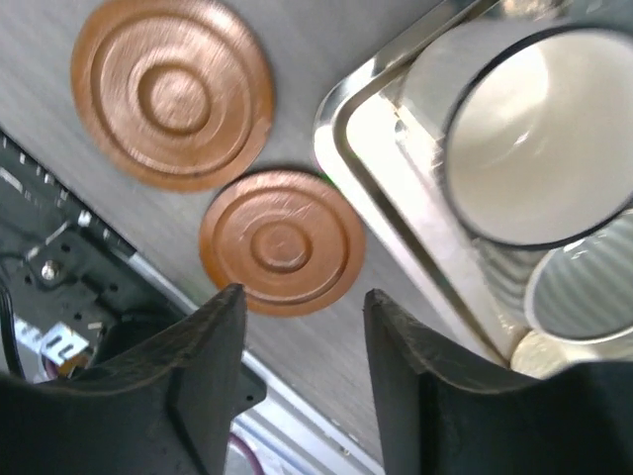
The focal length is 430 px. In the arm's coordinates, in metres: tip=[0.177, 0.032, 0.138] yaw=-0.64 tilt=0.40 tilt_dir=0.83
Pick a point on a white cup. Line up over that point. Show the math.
White cup: pixel (537, 98)
Going straight down, the gripper lands at: (298, 177)
Gap right in the picture ≈ 0.140 m
Gap up in the picture ≈ 0.045 m
Picture right, in the arm's axes = (cos(yaw), sin(yaw)) = (cos(-0.64), sin(-0.64)) = (0.802, -0.597)
Picture up, in the arm's axes = (-sin(yaw), cos(yaw)) = (0.597, 0.802)
Move = gap right × picture right + gap up × picture up = 0.140 × (0.802, -0.597) + 0.045 × (0.597, 0.802) = (0.139, -0.047) m
New position = tip + move = (0.177, 0.032) + (0.139, -0.047) = (0.316, -0.015) m
Distance to move = √(0.139² + (-0.047)²) = 0.147 m
Lined up before moving (within 0.02 m)? 0.147 ≥ 0.02, so no
